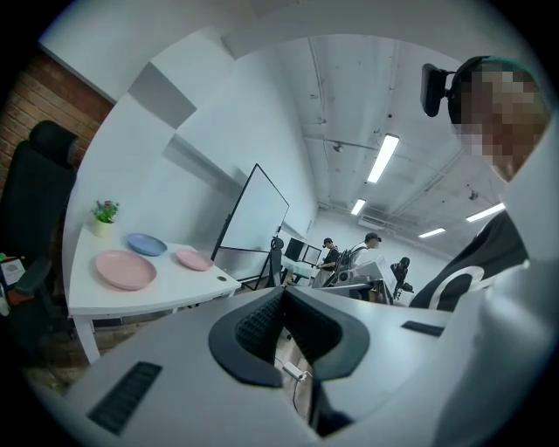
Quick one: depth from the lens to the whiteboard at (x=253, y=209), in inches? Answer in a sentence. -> The camera is separated from the whiteboard at (x=253, y=209) by 58.1 inches.
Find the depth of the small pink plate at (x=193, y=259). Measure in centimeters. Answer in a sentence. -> The z-distance from the camera to the small pink plate at (x=193, y=259) is 76.6 centimeters.
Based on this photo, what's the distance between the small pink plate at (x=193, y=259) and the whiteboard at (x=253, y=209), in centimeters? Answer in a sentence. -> Going straight from the small pink plate at (x=193, y=259) to the whiteboard at (x=253, y=209) covers 85.5 centimeters.
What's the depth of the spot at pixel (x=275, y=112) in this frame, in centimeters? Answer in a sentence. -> The spot at pixel (x=275, y=112) lies at roughly 142.5 centimeters from the camera.
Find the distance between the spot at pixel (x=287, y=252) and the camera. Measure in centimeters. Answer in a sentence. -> The spot at pixel (x=287, y=252) is at a depth of 303.8 centimeters.
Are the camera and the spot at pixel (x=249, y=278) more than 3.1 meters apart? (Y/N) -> N.
